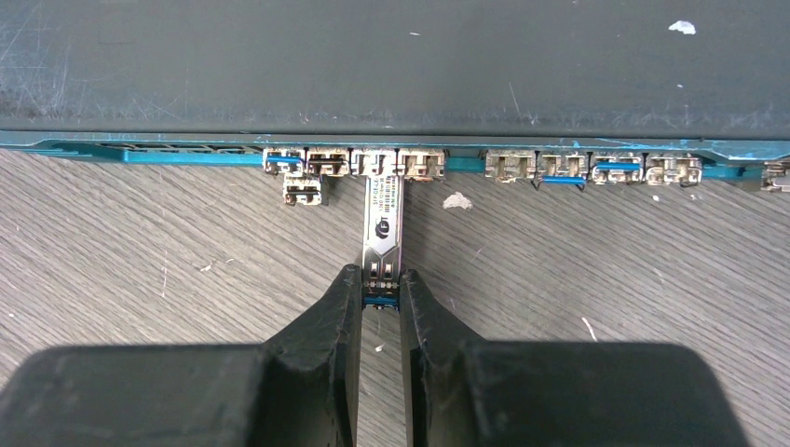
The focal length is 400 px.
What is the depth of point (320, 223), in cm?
15.7
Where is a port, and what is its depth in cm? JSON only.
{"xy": [670, 169], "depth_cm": 11.2}
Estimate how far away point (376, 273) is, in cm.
13.8
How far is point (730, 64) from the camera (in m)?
0.098
